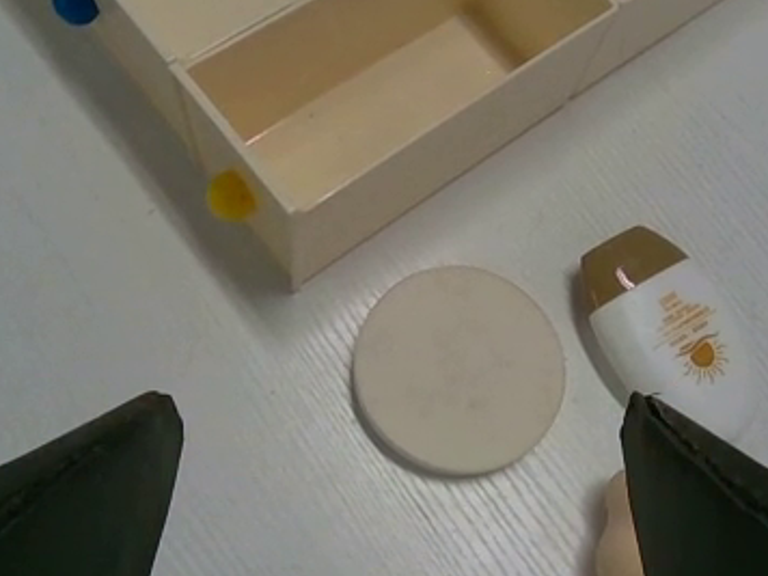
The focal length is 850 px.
[request] Would the horizontal pixel coordinate of the centre be larger than that of the brown cap @ (639, 253)?
[reply] No
[request] If you kept only the pixel columns with index above width / 2, would the brown cap @ (639, 253) still be visible?
[reply] Yes
